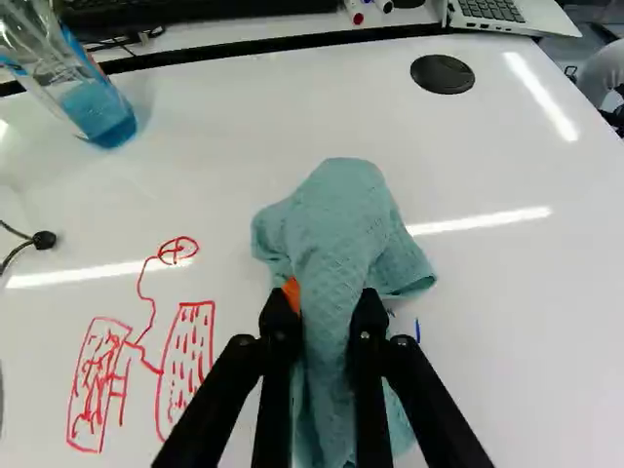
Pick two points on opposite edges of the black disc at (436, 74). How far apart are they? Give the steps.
Real size ≈ 9.0 cm
Endpoints: (410, 74), (474, 74)
Apparent size = 474 − 410 = 64 px
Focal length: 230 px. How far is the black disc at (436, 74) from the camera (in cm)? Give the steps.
Depth = focal length × real size ÷ apparent size = 230 × 9.0 ÷ 64 = 32.3 cm
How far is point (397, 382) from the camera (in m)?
0.117
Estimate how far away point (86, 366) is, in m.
0.182
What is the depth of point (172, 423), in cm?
16.8
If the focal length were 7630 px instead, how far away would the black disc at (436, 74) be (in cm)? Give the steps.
Depth = focal length × real size ÷ apparent size = 7630 × 9.0 ÷ 64 = 1073.0 cm
